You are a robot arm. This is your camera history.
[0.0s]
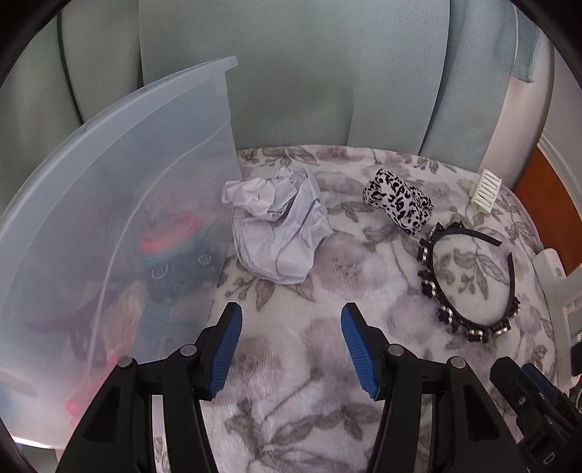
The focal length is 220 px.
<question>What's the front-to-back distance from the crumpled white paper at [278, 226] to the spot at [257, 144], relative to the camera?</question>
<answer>roughly 0.139 m</answer>
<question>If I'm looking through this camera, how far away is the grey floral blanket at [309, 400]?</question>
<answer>roughly 0.128 m</answer>
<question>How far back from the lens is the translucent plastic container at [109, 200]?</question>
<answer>roughly 0.063 m</answer>
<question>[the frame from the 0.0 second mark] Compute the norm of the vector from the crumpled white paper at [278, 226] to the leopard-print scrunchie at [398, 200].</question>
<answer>roughly 0.106 m</answer>
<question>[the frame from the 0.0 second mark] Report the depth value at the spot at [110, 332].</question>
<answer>roughly 0.070 m</answer>
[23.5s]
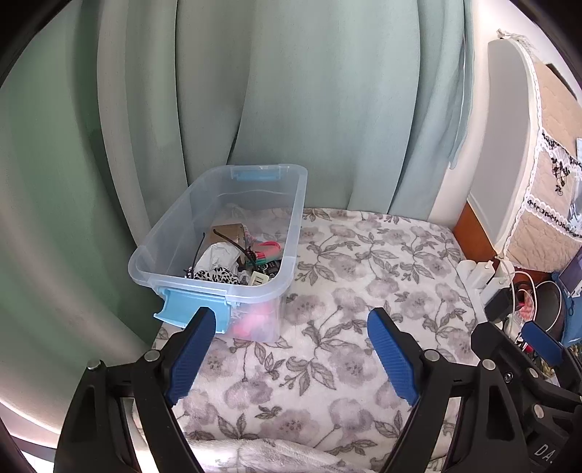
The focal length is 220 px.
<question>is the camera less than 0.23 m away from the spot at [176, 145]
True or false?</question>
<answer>false</answer>
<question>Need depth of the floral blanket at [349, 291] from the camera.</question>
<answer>roughly 0.376 m</answer>
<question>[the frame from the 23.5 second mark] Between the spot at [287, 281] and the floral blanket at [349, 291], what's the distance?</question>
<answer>roughly 0.215 m</answer>
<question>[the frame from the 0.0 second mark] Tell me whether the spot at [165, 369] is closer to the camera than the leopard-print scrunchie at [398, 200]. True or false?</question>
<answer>true</answer>
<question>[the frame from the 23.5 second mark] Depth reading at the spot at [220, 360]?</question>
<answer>roughly 0.284 m</answer>
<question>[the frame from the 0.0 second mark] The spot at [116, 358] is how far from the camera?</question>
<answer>roughly 0.071 m</answer>
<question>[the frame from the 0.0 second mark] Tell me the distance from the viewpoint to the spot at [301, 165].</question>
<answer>roughly 0.287 m</answer>
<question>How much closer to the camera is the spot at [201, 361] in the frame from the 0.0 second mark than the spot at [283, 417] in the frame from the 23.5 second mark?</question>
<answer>0.152 m</answer>
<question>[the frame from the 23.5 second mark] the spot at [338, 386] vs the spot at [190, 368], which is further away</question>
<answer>the spot at [338, 386]</answer>
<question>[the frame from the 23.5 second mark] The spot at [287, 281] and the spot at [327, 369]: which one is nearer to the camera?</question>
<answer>the spot at [287, 281]</answer>
